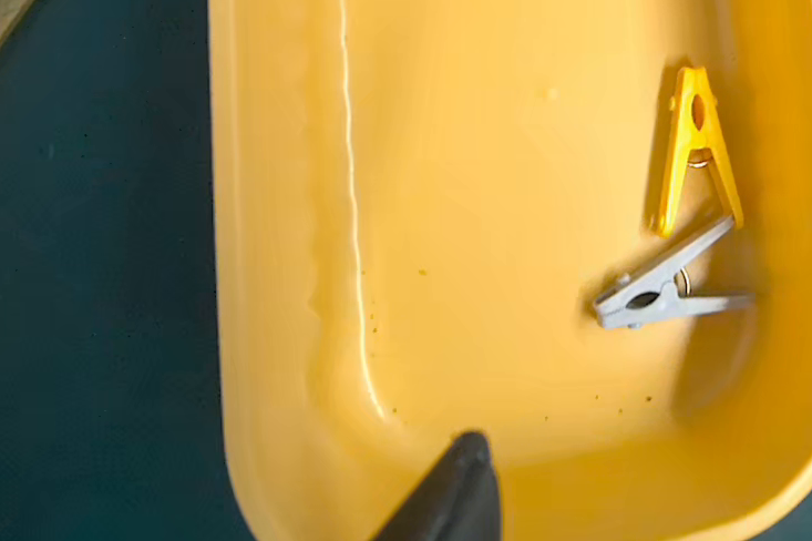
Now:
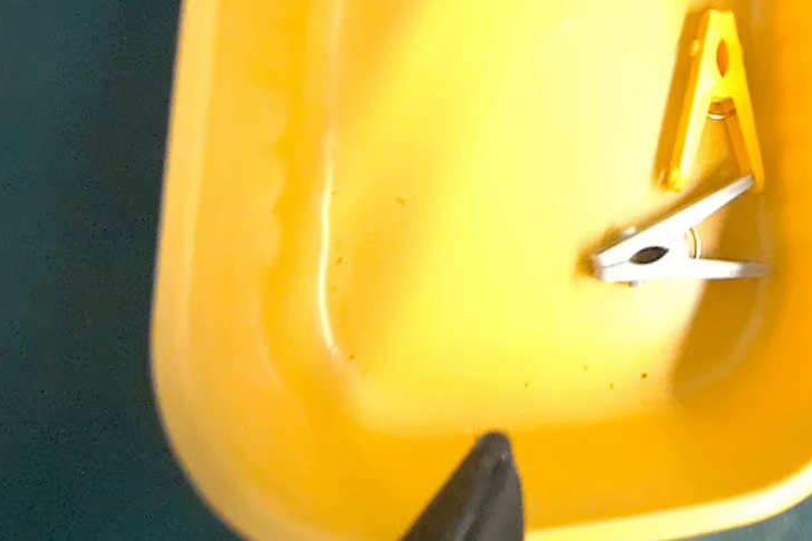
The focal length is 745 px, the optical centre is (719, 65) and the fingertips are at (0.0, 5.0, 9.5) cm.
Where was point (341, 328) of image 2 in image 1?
[382, 387]
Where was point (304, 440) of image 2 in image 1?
[358, 496]
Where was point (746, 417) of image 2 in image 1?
[737, 436]
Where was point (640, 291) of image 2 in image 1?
[638, 330]
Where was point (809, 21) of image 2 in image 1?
[774, 63]
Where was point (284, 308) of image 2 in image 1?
[330, 380]
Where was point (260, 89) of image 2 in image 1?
[288, 193]
